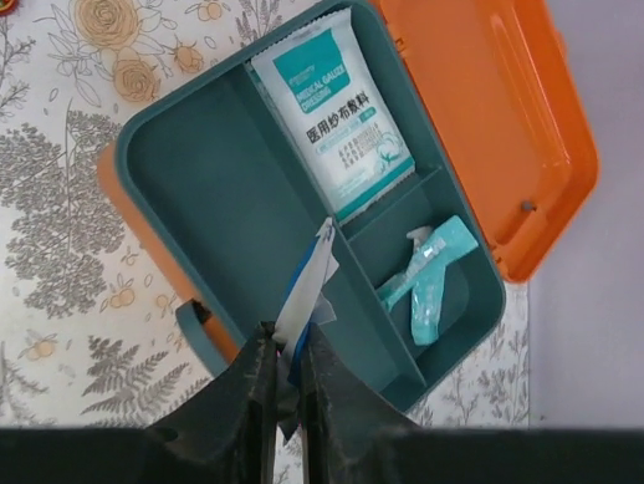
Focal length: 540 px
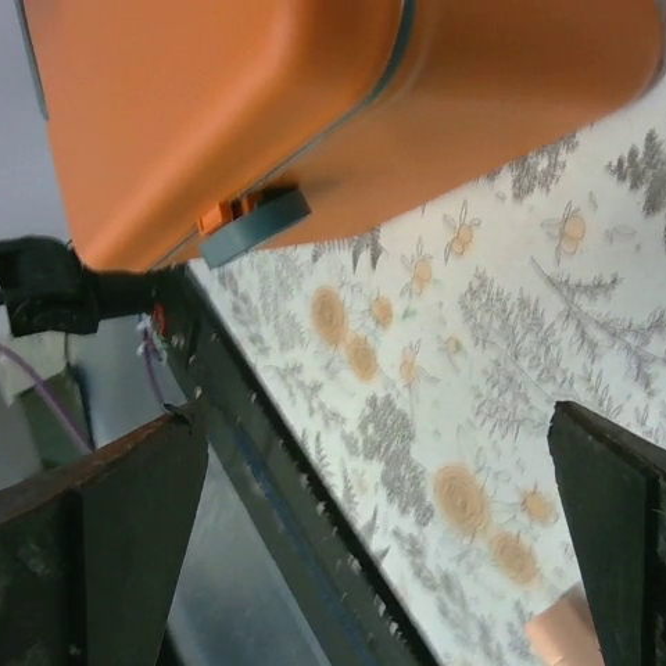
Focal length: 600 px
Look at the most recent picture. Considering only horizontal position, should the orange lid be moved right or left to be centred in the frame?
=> Right.
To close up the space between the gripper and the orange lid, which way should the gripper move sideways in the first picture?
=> Right.
